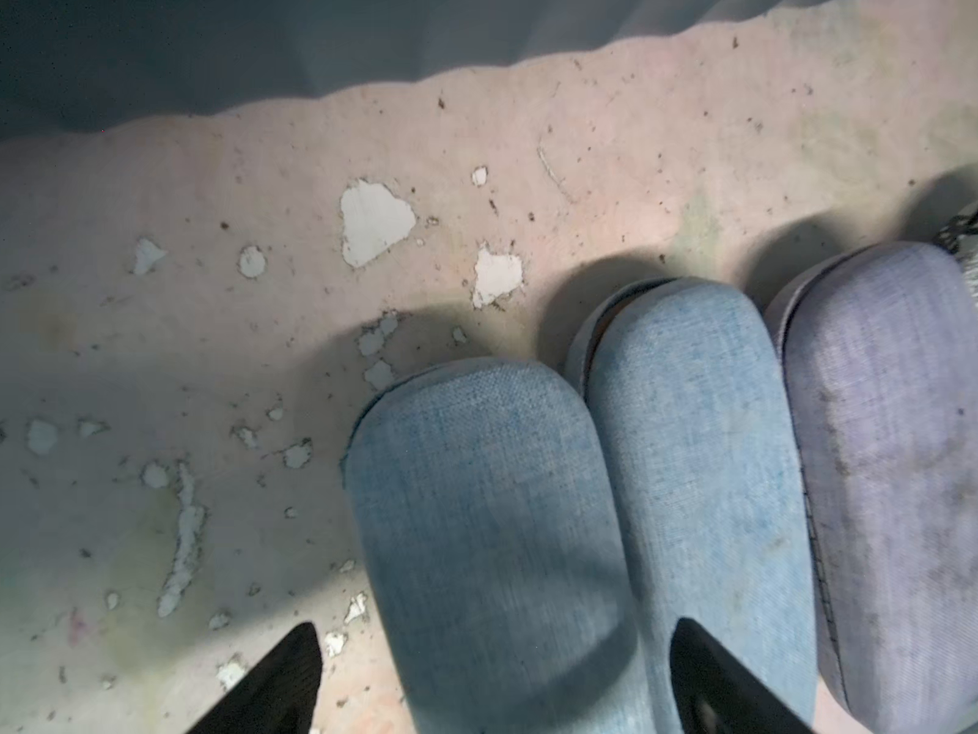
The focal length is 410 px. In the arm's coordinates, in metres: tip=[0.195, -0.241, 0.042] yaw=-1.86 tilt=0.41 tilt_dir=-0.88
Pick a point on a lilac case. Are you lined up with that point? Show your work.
Lilac case: at (886, 444)
Going straight down, the gripper lands at: (496, 623)
Error right in the image ~ 0.110 m
Error up in the image ~ 0.034 m
Image right, in the arm's axes = (cos(yaw), sin(yaw)) = (cos(-1.86), sin(-1.86)) = (-0.285, -0.958)
Image up, in the arm's axes = (-sin(yaw), cos(yaw)) = (0.958, -0.285)
Move = error right * image right + error up * image up = 0.110 * (-0.285, -0.958) + 0.034 * (0.958, -0.285) = (0.001, -0.115) m
Target = tip + move = (0.195, -0.241) + (0.001, -0.115) = (0.196, -0.356) m
Length of the move = sqrt(0.001**2 + (-0.115)**2) = 0.115 m
Lined up (within 0.02 m)? 0.115 >= 0.02, so no
